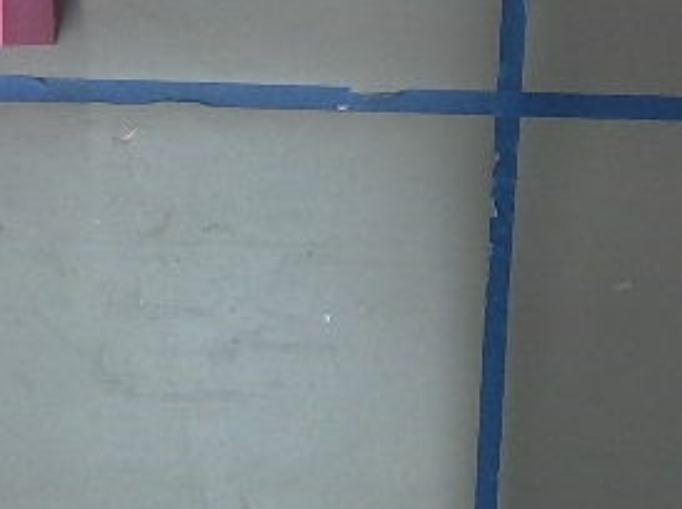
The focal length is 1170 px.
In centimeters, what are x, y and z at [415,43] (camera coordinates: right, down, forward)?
(3.0, -8.4, 46.4)

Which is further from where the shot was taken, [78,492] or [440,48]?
[78,492]

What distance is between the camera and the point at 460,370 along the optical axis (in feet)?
1.612

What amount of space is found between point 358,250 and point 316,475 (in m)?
0.102

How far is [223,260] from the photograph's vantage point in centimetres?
48.9

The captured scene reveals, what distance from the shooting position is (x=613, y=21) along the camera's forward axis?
1.497 feet

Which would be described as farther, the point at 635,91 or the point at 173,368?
the point at 173,368

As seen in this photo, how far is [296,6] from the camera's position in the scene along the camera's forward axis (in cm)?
46.5

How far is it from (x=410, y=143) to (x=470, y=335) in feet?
0.277

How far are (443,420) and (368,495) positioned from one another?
4.7cm

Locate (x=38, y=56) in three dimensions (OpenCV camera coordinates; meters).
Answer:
(-0.122, -0.080, 0.477)

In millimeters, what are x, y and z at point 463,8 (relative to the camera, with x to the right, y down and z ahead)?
(48, -97, 460)

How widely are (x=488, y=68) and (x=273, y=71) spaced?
86 millimetres

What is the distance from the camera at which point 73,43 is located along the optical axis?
0.475m

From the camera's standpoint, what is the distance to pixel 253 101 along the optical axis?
0.474 meters

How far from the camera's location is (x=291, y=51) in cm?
46.9

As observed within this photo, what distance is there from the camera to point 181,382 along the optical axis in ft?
1.647

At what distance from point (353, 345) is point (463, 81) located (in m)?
0.119

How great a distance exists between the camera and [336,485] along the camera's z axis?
506 mm

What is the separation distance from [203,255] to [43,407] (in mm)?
99

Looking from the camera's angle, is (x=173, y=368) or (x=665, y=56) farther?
(x=173, y=368)
